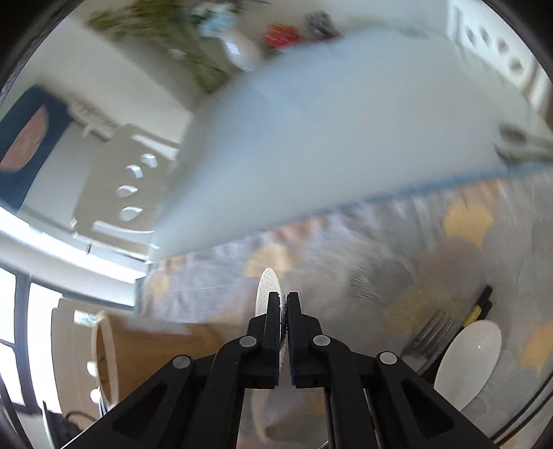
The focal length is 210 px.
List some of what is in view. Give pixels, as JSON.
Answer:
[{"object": "white dimpled rice paddle", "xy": [268, 287]}]

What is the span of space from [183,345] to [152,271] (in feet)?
0.622

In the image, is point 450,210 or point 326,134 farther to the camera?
point 326,134

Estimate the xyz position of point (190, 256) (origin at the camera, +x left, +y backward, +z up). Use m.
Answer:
(0.118, -0.268, -0.014)

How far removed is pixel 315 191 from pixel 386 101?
0.593ft

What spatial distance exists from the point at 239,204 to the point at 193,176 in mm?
160

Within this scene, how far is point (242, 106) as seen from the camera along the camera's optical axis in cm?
38.2

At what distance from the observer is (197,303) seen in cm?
23.5

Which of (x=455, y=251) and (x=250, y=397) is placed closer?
(x=455, y=251)

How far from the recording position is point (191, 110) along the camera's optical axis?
1.717 ft

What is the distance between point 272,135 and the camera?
0.953ft

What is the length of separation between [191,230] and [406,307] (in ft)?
0.932

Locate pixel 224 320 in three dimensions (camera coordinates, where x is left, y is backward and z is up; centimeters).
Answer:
(5.6, -21.0, -7.9)

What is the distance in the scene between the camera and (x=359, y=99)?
0.239 meters

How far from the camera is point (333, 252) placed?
179mm

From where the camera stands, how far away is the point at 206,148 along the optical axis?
14.82 inches

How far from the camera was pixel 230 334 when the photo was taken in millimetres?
201

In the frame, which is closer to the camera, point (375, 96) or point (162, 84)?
point (375, 96)
